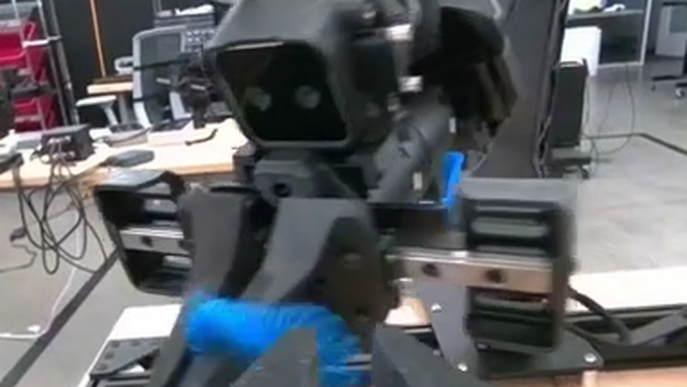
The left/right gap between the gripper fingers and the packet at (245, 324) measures 2.4 cm to the left.
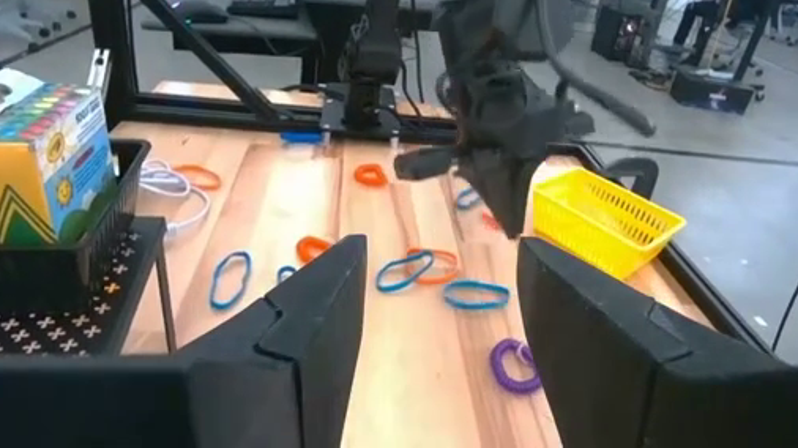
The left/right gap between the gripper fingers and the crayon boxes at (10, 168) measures 17.6 cm to the left.
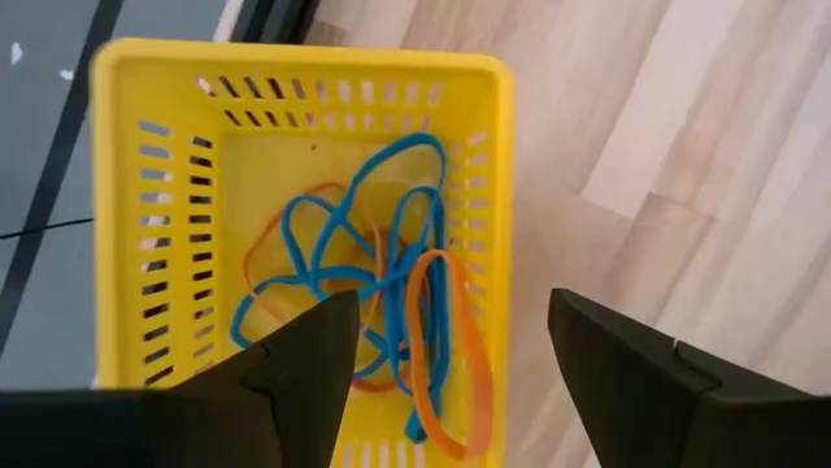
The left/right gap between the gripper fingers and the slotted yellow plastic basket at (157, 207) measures 9.0 cm to the left.
